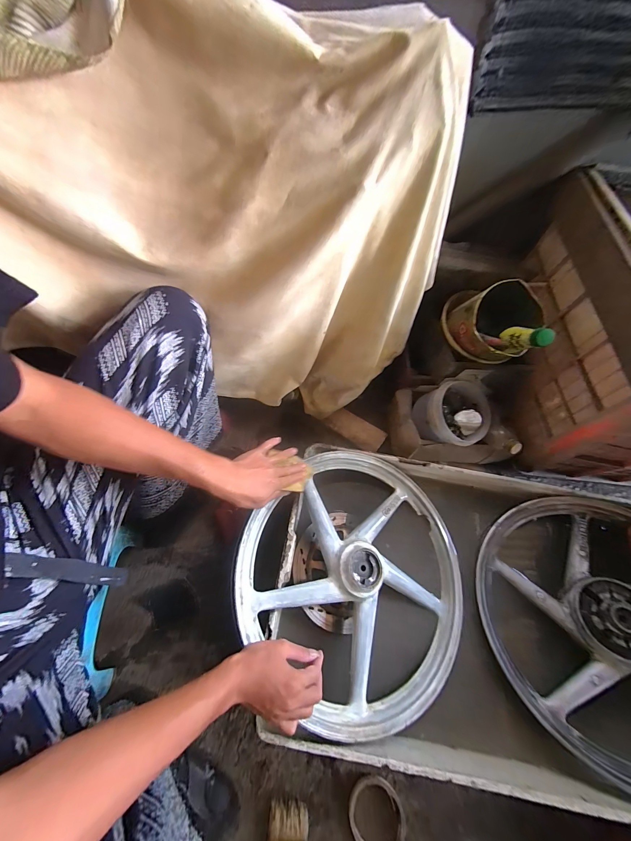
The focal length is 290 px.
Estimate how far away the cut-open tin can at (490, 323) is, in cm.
63.4
